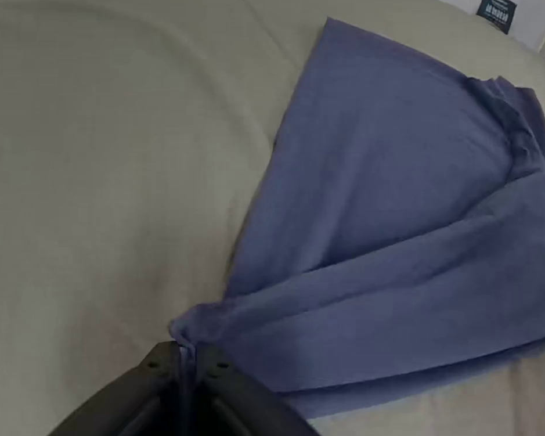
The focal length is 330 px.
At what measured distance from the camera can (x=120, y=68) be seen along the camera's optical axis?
0.240 metres

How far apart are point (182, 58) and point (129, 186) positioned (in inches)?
5.78

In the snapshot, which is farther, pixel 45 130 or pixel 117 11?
pixel 117 11

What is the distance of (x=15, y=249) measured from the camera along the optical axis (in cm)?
14.4

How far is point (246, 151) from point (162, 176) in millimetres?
60

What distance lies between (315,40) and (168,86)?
7.45 inches

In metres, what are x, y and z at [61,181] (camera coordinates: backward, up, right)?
(-0.171, 0.023, -0.128)

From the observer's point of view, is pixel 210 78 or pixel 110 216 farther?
pixel 210 78

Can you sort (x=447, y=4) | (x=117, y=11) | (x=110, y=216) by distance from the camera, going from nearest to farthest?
1. (x=110, y=216)
2. (x=117, y=11)
3. (x=447, y=4)

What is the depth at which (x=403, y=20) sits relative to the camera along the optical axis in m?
0.499

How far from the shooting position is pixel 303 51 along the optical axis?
0.312 m

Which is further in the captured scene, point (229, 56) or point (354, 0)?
point (354, 0)

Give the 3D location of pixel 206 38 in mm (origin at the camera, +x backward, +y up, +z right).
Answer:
(-292, 180, -58)

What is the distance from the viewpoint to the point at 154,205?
17.9 cm

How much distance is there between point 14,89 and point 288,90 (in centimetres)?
23.8

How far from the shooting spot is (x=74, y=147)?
0.611 feet

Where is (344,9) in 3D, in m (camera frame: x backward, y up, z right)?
(-0.445, 0.316, 0.129)

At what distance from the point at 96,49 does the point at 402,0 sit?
693 mm

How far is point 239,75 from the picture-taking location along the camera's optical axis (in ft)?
0.858

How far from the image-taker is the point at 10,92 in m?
0.202

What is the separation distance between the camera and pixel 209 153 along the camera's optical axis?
20.7cm

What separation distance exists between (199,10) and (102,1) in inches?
5.23

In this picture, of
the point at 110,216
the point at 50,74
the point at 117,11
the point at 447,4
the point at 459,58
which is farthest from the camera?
the point at 447,4
